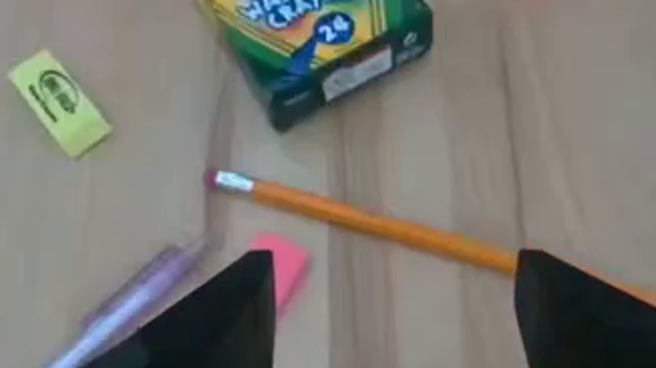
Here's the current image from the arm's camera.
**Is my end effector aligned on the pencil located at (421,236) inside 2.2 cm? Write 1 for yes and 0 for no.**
0

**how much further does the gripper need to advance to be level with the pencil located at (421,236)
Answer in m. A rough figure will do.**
Approximately 0.12 m.

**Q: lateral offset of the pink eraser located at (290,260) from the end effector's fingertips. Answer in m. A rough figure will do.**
0.03 m to the left.

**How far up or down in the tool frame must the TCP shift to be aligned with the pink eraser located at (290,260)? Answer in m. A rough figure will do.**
0.05 m down.

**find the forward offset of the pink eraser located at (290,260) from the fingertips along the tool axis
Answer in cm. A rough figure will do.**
Approximately 11 cm.

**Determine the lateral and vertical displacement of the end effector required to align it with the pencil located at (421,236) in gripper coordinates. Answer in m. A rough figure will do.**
0.02 m to the right, 0.05 m down.

